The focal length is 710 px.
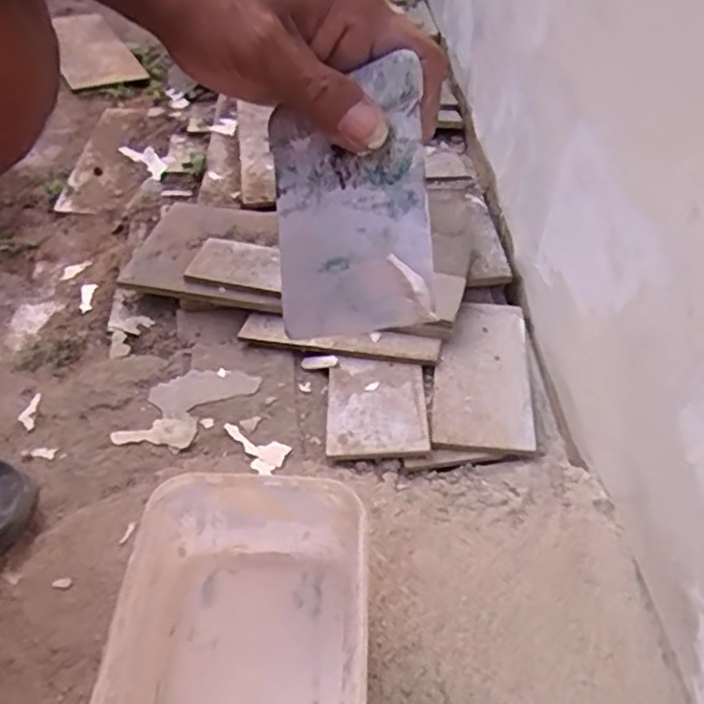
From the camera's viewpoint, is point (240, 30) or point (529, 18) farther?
point (529, 18)

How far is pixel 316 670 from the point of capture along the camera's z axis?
0.446 m

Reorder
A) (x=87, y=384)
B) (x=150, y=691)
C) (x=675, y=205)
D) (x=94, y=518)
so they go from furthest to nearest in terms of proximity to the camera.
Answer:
(x=87, y=384), (x=94, y=518), (x=675, y=205), (x=150, y=691)

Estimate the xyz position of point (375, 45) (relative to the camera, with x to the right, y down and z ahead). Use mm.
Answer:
(9, -123, 285)

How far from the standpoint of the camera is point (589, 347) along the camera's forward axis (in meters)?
0.585

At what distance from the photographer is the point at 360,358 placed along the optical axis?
0.676m

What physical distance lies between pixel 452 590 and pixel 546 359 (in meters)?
0.279

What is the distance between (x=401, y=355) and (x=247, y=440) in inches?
6.50

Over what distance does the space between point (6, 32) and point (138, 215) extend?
1.792ft

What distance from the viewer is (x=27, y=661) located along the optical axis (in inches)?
17.83

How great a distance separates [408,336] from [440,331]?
0.101ft

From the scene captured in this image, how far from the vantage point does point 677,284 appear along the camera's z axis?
455 mm

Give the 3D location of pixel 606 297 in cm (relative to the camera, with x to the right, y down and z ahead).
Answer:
(19.8, -4.2, 55.2)

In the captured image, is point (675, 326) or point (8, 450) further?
point (8, 450)

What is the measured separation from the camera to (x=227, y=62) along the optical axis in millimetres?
287

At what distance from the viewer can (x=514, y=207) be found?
2.576 feet

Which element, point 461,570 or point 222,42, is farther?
point 461,570

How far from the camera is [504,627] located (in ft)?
1.559

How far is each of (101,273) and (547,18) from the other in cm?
54.4

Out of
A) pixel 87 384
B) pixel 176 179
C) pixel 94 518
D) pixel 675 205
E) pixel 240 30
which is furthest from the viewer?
pixel 176 179

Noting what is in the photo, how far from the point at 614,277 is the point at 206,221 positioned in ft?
1.553

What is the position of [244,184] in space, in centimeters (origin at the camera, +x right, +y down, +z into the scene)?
(-13.8, -21.5, 91.1)

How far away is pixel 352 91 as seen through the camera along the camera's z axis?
0.925ft
